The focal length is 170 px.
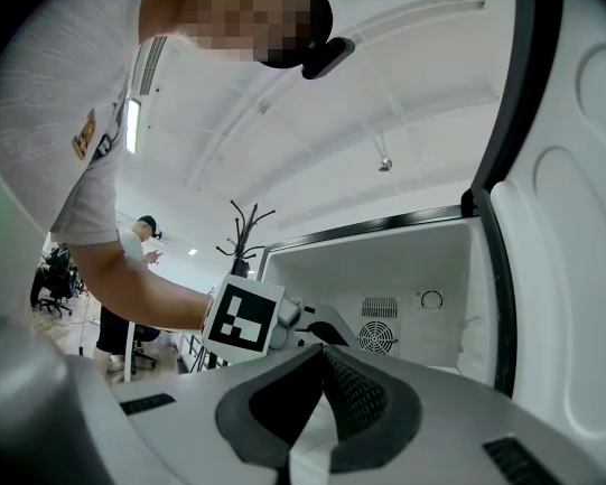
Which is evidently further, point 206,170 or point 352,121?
point 206,170

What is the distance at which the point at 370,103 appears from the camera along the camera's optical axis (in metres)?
1.943

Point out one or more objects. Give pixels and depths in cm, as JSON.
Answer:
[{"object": "round fan grille", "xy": [376, 338], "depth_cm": 34.7}]

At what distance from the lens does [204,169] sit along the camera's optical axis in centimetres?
347.8

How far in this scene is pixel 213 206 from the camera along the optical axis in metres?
4.547

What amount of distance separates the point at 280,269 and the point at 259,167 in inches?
133.38

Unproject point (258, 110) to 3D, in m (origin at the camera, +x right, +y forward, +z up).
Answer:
(-0.737, 2.302, 2.071)

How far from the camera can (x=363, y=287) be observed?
422mm

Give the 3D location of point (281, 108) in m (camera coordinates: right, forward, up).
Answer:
(-0.362, 2.242, 2.044)

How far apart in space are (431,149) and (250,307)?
3.340 meters

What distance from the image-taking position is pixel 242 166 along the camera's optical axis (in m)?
3.319

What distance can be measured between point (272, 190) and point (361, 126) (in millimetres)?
2264

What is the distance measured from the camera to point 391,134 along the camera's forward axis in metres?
2.230

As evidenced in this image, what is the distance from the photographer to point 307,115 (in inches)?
90.49

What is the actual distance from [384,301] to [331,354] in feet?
1.190

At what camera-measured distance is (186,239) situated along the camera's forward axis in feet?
14.387

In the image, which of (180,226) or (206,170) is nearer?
(206,170)

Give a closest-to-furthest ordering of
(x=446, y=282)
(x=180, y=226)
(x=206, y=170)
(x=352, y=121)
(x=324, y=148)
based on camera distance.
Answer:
(x=446, y=282) → (x=352, y=121) → (x=324, y=148) → (x=206, y=170) → (x=180, y=226)
